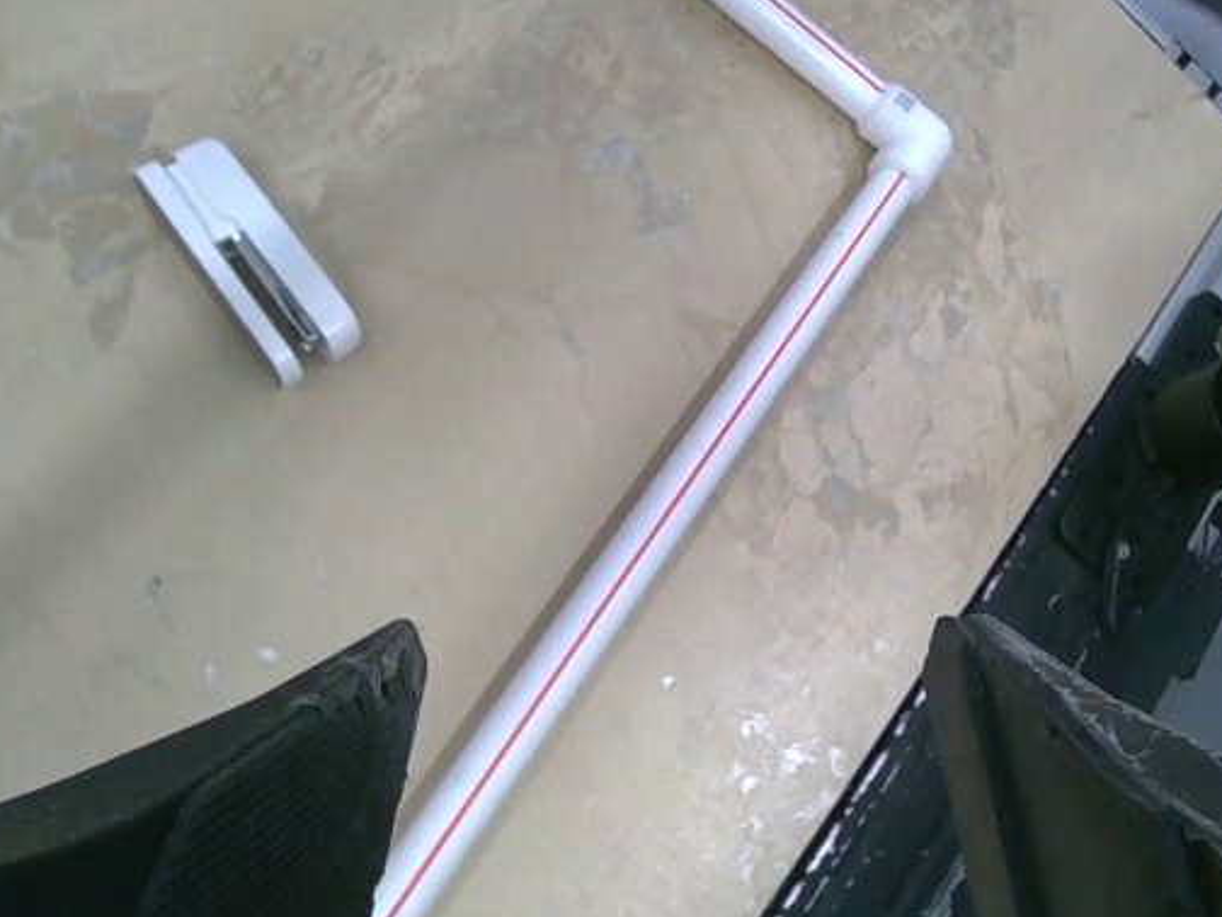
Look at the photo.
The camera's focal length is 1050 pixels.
<question>Taking x to grow rightward, would the offset dx = x_object - x_centre for the white clip be negative or positive? Format: JSON</question>
<answer>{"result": "negative"}</answer>
<question>Suppose I mirror this picture across its vertical axis. Would the white clip then appear on the right or left? Format: JSON</question>
<answer>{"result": "right"}</answer>
